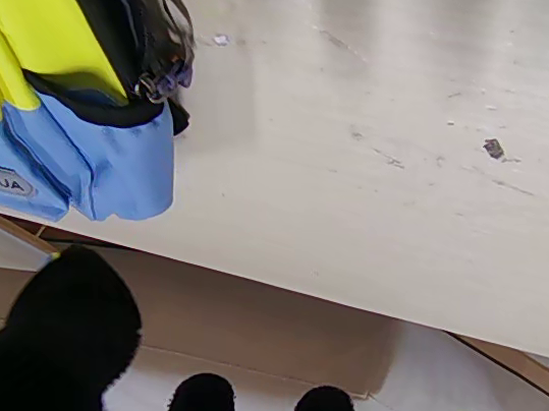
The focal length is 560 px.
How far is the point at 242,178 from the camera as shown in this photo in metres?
0.371

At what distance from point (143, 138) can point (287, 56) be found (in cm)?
8.1

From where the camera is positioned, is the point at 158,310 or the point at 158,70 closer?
the point at 158,70

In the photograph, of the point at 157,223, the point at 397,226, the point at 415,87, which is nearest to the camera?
the point at 415,87

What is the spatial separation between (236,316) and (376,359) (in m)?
0.150

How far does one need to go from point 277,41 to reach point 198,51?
45 mm

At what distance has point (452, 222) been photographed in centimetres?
32.5

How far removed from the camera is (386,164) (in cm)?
29.6

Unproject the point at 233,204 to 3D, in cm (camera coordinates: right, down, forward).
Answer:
(-2.9, 0.1, 41.2)

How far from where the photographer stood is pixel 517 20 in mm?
194

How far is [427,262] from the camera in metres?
0.385

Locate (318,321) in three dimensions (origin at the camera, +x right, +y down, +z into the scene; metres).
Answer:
(0.045, 0.120, 0.559)

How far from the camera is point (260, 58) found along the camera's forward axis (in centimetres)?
26.2

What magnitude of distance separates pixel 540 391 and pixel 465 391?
0.076m

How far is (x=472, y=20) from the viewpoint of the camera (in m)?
0.202

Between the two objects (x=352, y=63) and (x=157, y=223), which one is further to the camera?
(x=157, y=223)

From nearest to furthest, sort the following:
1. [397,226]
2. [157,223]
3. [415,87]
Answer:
[415,87] → [397,226] → [157,223]

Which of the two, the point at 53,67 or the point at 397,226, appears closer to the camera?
the point at 53,67

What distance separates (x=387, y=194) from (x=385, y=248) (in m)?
0.076

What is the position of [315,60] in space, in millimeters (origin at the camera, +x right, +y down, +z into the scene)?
(18, -61, 249)

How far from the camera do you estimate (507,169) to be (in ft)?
0.870

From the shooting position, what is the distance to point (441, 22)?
208 mm

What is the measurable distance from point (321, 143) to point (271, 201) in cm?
9.1
